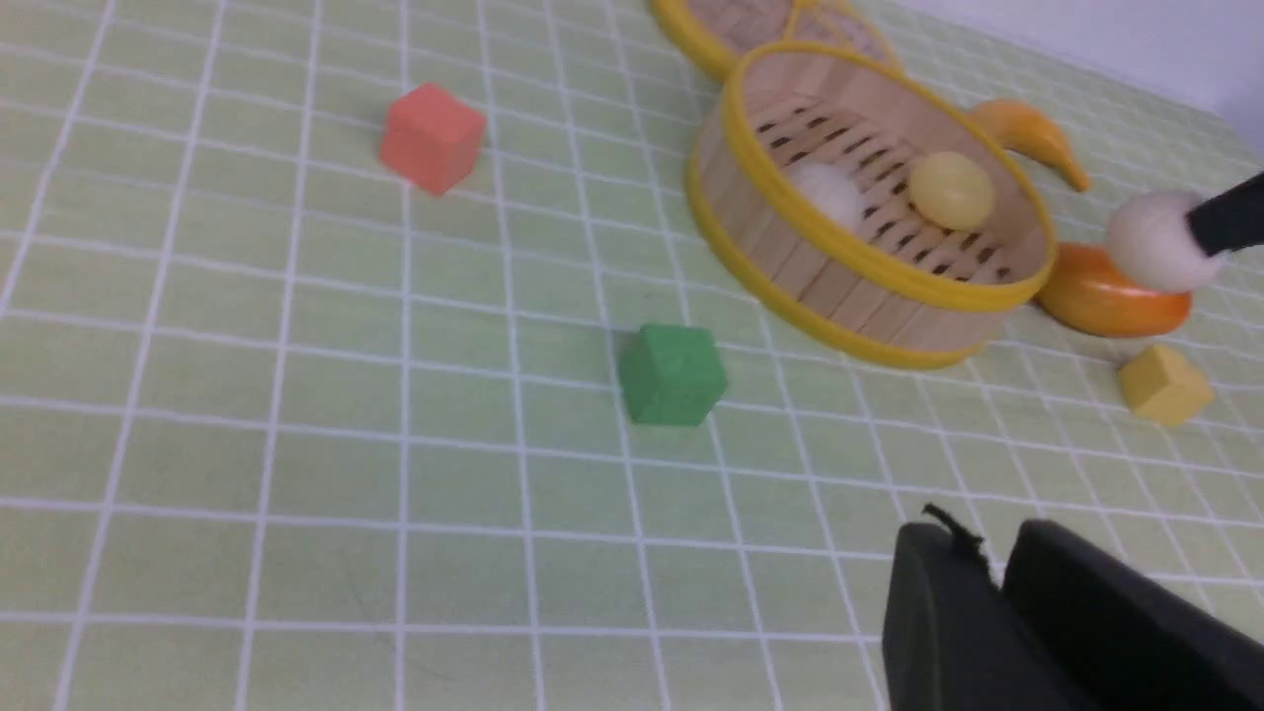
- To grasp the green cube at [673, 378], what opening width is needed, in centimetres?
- Looks like 5 centimetres.
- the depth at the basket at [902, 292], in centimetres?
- 47 centimetres or so.
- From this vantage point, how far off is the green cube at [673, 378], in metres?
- The depth is 0.40 metres.
